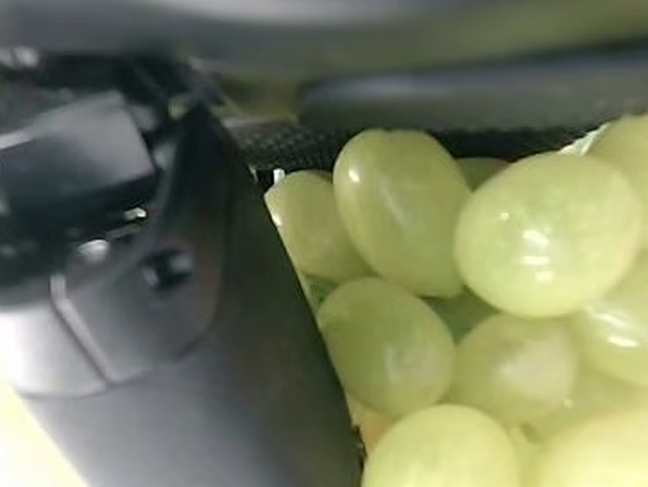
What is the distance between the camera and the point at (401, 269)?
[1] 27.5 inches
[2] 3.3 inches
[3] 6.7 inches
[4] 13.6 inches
2
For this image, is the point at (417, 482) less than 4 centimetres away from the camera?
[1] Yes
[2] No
2
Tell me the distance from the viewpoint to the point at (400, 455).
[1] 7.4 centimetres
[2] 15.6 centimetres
1
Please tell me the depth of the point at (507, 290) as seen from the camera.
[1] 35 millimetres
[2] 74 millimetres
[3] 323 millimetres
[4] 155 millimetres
2
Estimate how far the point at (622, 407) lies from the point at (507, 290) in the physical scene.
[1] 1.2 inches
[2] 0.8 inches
1
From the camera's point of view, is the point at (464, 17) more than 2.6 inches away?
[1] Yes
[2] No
2
